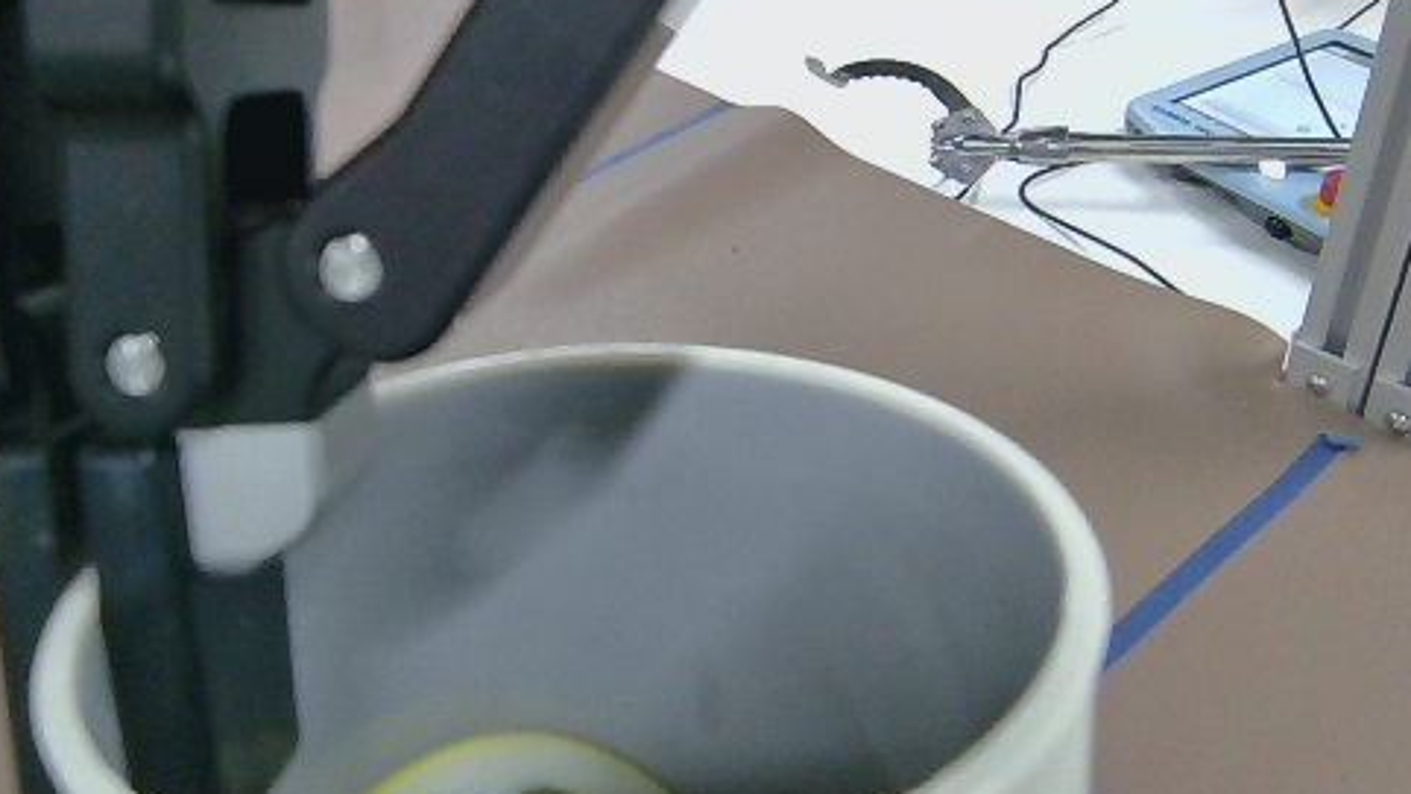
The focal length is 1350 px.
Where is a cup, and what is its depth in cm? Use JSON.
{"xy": [771, 578], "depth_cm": 14.6}
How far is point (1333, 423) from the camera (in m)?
0.556
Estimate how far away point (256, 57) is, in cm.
12.8
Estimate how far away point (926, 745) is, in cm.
13.2
